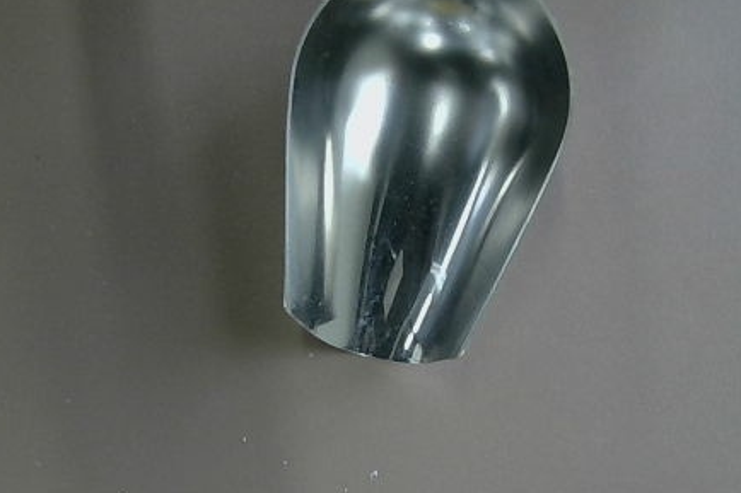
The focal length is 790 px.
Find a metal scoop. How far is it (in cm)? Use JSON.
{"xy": [417, 169], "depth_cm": 28.5}
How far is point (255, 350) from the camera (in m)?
0.312
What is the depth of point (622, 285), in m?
0.311
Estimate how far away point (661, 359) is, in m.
0.313
